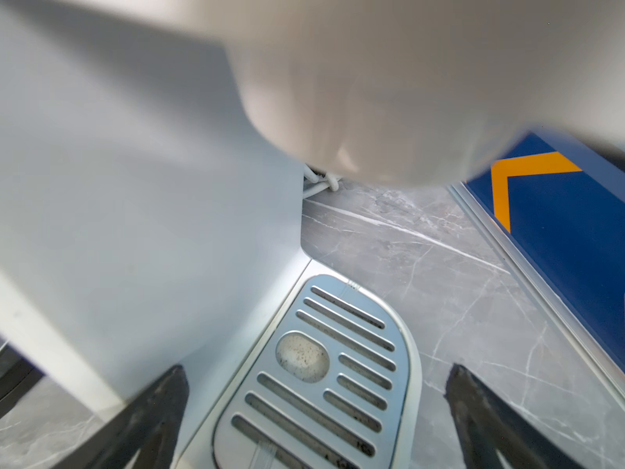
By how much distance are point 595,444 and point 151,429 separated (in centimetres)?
22.8

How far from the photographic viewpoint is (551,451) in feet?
0.187

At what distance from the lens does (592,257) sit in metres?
0.230

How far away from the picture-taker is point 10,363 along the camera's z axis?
13.9 cm

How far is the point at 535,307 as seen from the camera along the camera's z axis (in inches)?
7.71

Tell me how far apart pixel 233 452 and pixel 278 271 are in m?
0.087

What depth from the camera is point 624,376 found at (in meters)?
0.187

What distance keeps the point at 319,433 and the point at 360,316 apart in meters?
0.065

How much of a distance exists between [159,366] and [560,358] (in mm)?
239

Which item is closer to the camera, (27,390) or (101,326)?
(101,326)

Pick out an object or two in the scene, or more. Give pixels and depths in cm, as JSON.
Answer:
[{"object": "blue chevron wall", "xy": [600, 244], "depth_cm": 22.4}]

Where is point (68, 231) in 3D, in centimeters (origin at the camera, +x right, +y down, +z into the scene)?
(-5.4, -0.1, 5.9)

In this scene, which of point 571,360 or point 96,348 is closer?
point 96,348

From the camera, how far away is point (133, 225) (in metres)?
0.071

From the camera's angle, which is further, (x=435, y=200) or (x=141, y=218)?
(x=435, y=200)

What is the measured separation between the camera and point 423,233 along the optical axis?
232 mm

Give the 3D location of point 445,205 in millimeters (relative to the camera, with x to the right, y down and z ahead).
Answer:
(130, -27, 254)

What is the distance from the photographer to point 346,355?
15.6cm
